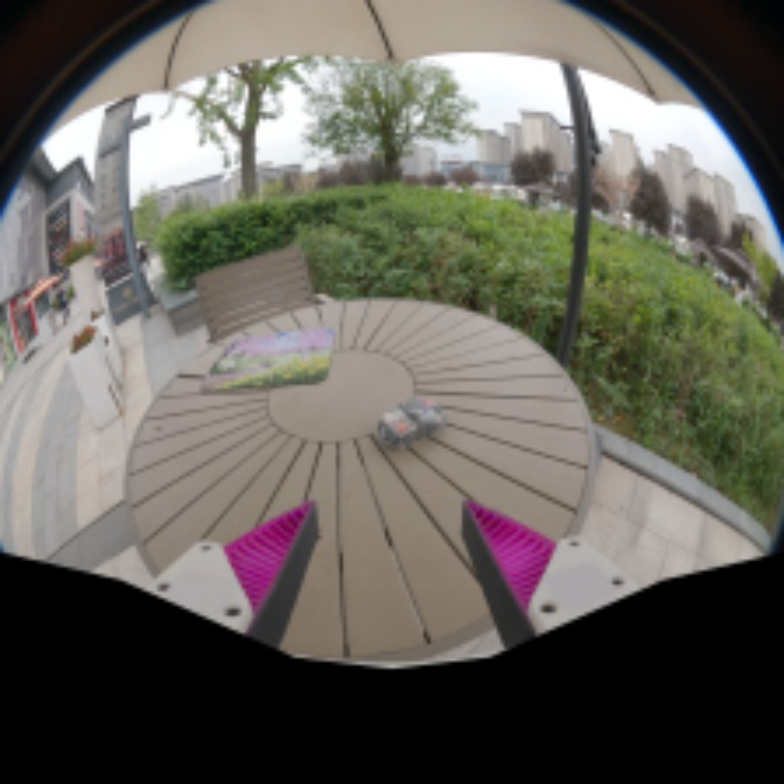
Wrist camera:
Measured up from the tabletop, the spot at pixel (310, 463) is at 0.0 cm.
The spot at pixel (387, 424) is 2.5 cm above the tabletop.
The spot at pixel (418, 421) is 2.6 cm above the tabletop.
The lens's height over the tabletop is 30.8 cm.
